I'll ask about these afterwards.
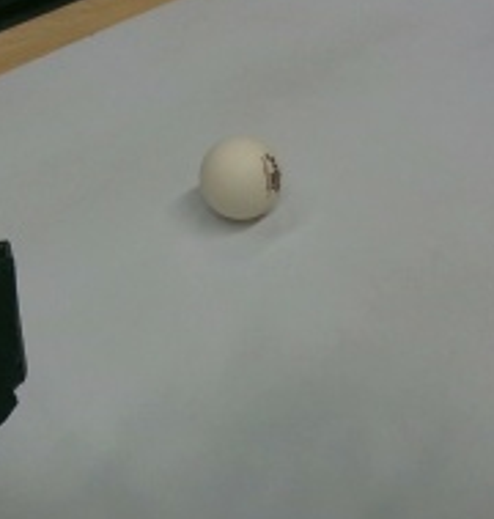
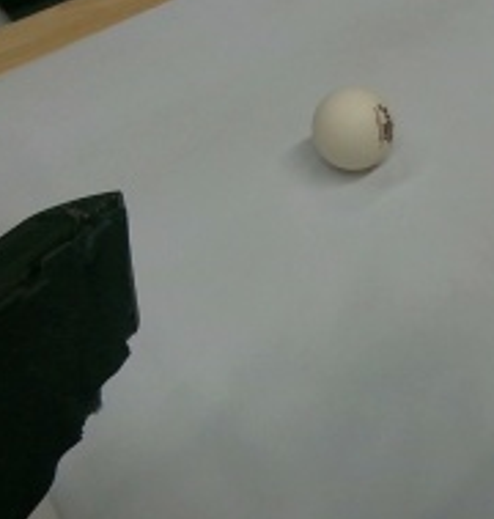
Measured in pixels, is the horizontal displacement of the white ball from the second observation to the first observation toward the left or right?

Left.

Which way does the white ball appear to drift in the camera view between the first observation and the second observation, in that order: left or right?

Right.

